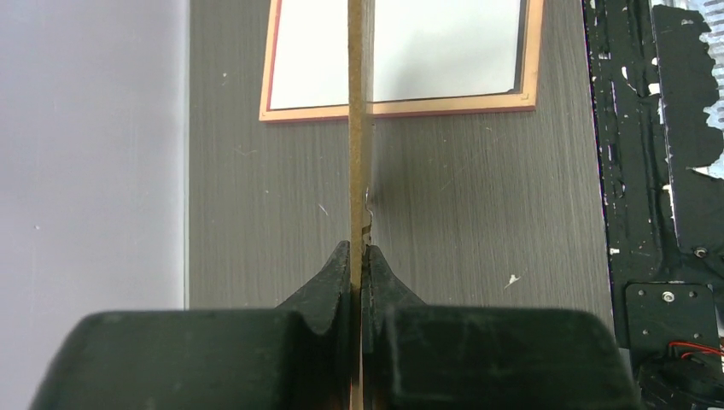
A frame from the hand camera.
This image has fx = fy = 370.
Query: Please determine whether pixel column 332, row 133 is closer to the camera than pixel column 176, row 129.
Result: Yes
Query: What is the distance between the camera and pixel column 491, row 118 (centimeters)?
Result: Maybe 47.1 cm.
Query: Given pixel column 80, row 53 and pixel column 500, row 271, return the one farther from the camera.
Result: I think pixel column 80, row 53.
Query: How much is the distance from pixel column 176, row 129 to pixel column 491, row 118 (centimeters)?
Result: Just about 62.4 cm.
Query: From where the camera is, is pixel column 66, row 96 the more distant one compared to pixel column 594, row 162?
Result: Yes
